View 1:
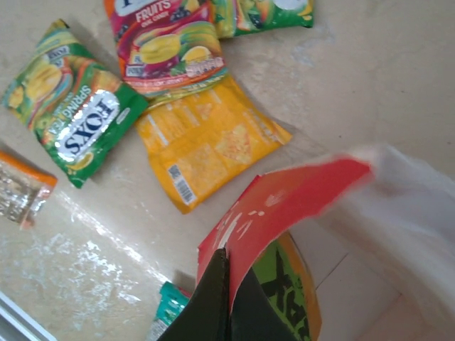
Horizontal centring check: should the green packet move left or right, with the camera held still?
right
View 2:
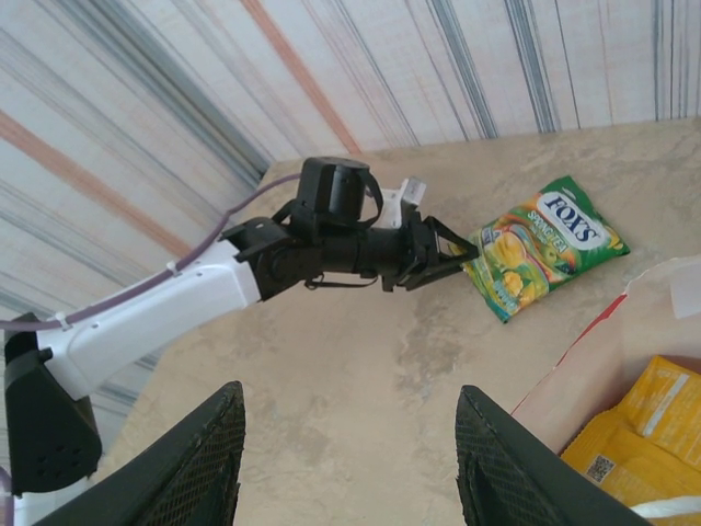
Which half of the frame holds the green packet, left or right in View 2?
right
